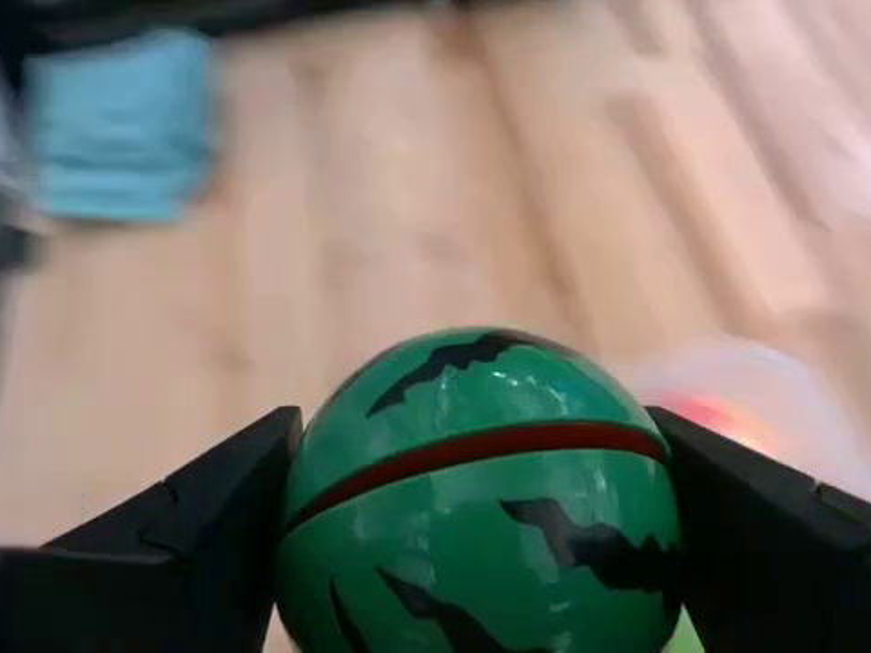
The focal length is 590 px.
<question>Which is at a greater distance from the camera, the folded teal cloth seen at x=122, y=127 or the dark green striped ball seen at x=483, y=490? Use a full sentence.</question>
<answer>Seen from the camera, of the folded teal cloth seen at x=122, y=127 and the dark green striped ball seen at x=483, y=490 the further one is the folded teal cloth.</answer>
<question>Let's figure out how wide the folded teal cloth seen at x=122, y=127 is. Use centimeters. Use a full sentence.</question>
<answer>The folded teal cloth seen at x=122, y=127 is approximately 13.5 cm in width.</answer>
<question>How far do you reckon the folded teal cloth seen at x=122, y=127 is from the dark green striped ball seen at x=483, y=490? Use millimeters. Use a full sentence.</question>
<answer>Taking depth into account, the folded teal cloth seen at x=122, y=127 and the dark green striped ball seen at x=483, y=490 are 398 mm apart.</answer>
